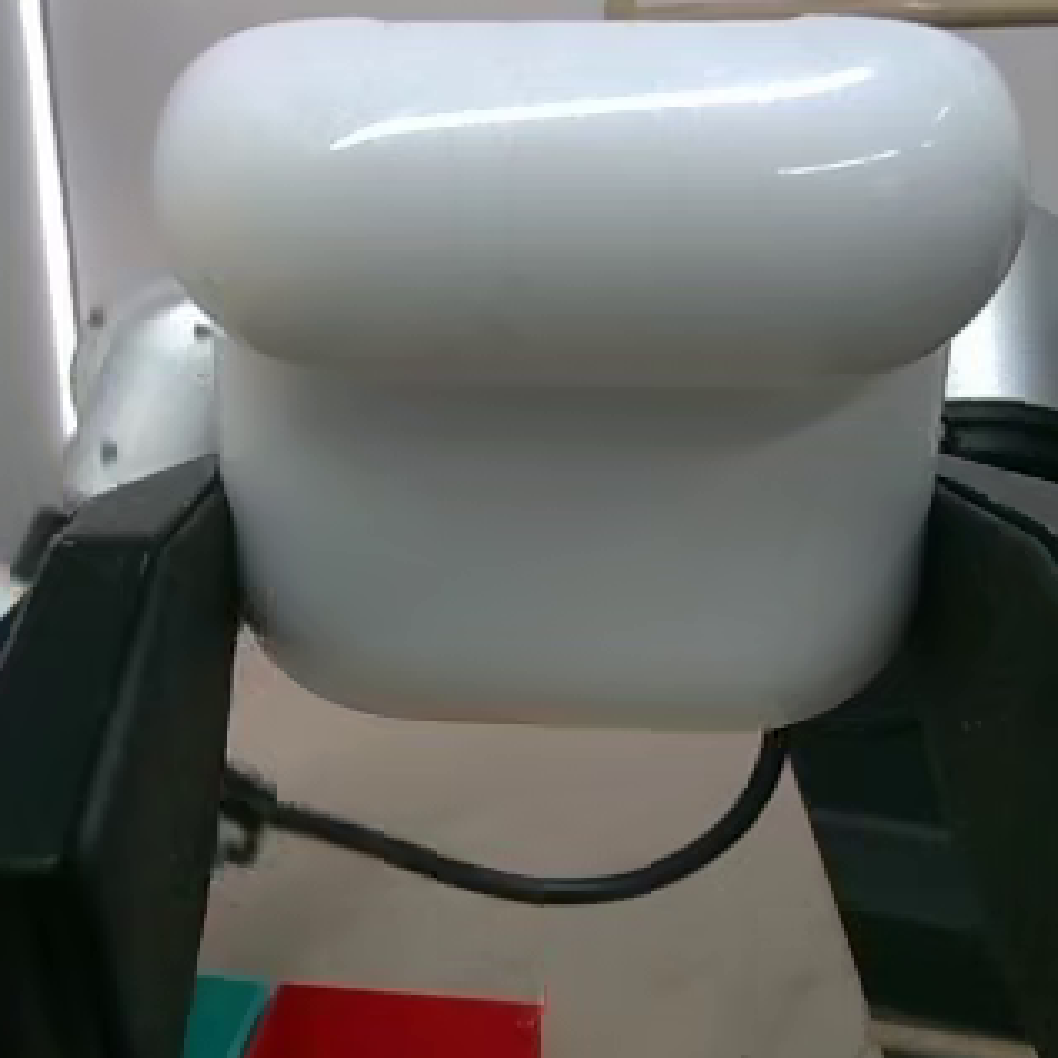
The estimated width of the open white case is 1.9 inches.
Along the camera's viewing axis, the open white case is 3.4 inches out.
